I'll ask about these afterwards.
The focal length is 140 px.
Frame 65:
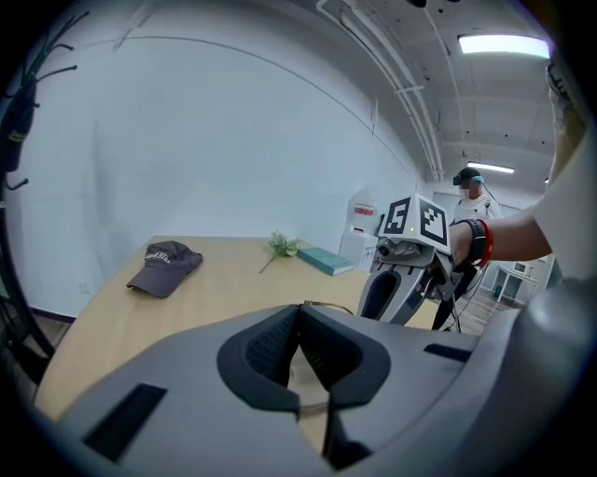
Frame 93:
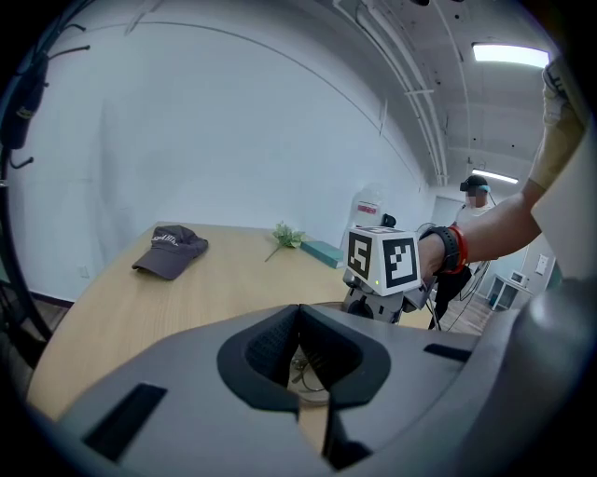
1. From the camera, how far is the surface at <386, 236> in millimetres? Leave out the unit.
143
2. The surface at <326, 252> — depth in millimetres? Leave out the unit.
696
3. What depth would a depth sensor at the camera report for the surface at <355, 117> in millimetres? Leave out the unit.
1302
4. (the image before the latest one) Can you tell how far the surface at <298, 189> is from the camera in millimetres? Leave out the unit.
1216
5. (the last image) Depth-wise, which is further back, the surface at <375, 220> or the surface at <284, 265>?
surface at <375, 220>
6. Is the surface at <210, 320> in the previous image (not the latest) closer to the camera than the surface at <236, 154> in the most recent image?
Yes.
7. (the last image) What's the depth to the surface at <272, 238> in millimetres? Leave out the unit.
867
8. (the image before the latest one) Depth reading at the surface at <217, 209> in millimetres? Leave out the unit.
885
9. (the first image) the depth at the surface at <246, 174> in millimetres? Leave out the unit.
941
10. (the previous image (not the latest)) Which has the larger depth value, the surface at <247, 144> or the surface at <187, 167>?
surface at <247, 144>
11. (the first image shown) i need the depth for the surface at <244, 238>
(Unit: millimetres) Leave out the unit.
994
